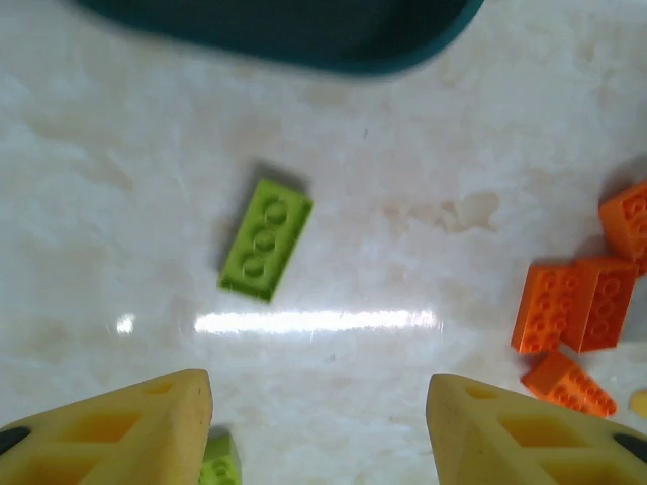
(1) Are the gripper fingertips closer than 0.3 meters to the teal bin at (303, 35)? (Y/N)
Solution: Y
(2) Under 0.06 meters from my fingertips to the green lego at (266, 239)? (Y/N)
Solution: N
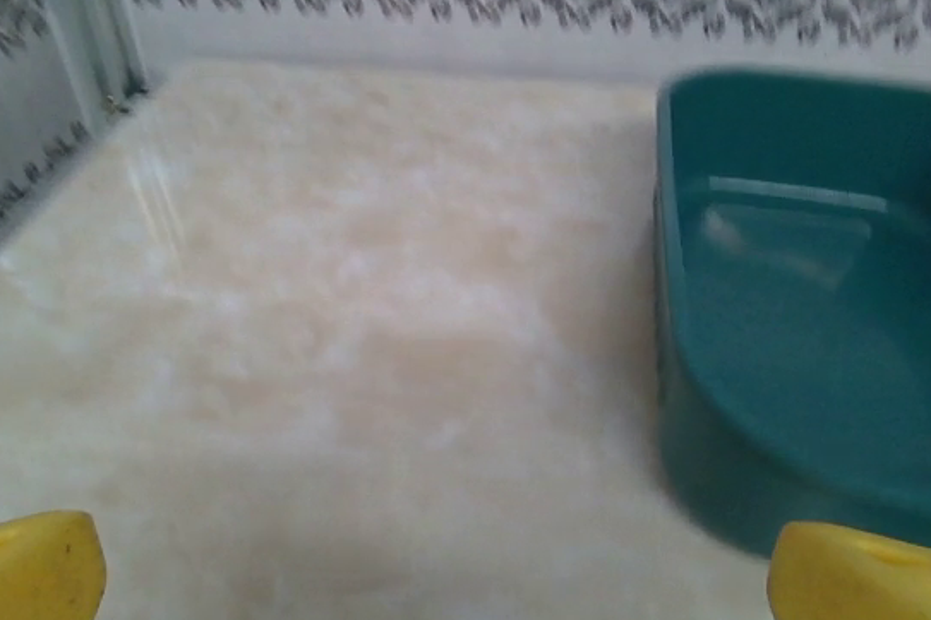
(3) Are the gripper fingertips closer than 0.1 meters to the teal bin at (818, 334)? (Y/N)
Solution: N
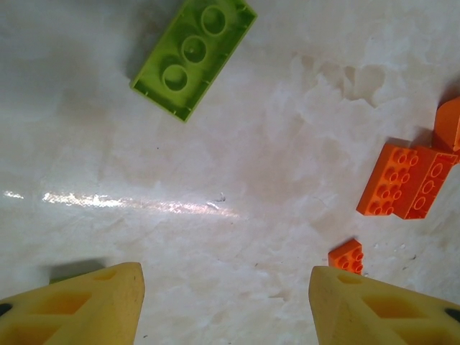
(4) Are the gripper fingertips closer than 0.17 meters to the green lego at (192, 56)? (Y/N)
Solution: Y
